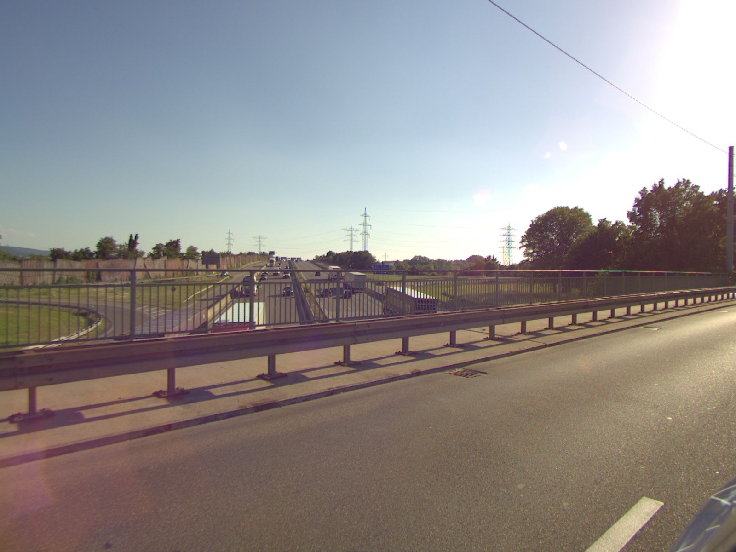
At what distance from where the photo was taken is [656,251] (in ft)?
145

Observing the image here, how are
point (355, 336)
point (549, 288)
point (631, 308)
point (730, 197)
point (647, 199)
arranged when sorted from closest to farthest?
1. point (355, 336)
2. point (631, 308)
3. point (549, 288)
4. point (647, 199)
5. point (730, 197)

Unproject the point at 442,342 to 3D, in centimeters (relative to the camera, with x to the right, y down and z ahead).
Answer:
(148, 126, 898)

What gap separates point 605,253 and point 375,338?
79.9 meters

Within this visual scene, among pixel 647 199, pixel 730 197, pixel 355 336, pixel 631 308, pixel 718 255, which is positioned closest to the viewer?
pixel 355 336

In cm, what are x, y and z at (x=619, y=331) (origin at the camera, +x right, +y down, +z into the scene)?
(634, 134, 1160)

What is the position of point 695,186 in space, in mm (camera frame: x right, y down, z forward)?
(32953, -8594, 46303)

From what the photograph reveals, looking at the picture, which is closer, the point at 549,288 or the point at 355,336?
the point at 355,336

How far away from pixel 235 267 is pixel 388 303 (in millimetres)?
4579

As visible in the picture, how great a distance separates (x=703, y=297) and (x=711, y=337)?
15.6 meters

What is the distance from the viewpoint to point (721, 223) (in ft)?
169

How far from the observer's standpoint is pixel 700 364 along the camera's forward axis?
7.45m

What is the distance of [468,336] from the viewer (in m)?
9.77

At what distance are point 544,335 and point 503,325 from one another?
1.50m

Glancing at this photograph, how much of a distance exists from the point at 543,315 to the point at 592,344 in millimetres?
1217

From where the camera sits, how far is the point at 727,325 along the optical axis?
12593 mm

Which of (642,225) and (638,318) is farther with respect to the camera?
(642,225)

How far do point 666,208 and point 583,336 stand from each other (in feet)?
147

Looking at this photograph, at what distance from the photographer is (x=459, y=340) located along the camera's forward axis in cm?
928

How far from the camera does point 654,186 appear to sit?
48.8 meters

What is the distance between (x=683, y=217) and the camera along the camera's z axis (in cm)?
4667

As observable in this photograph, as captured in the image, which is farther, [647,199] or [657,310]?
[647,199]

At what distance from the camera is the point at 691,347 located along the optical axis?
358 inches
